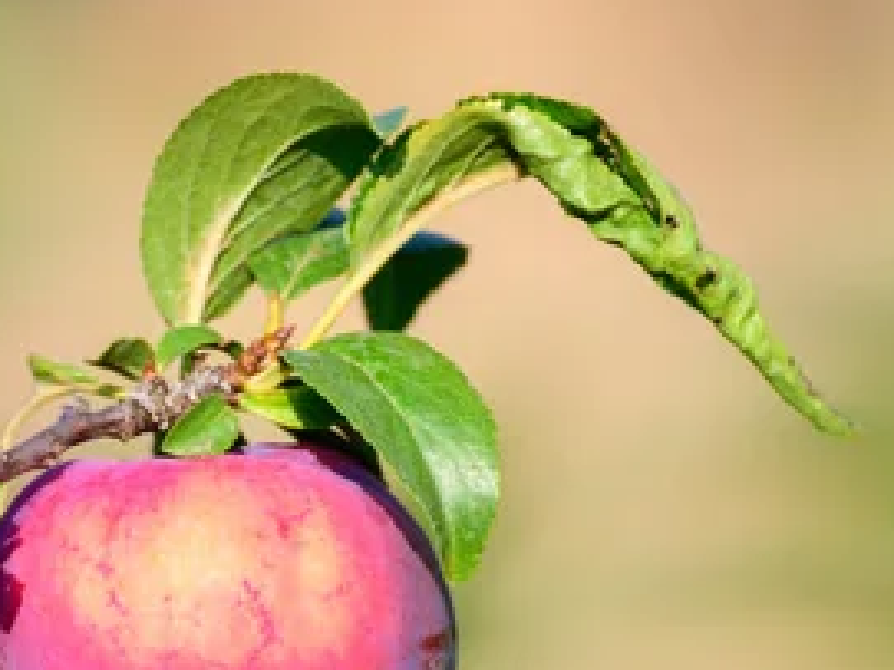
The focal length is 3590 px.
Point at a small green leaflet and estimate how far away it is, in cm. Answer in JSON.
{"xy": [585, 199], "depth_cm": 35.8}
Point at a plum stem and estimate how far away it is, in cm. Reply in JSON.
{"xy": [136, 410], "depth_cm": 38.9}
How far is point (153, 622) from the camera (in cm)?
38.0
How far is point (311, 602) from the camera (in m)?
0.384
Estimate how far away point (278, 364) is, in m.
0.391
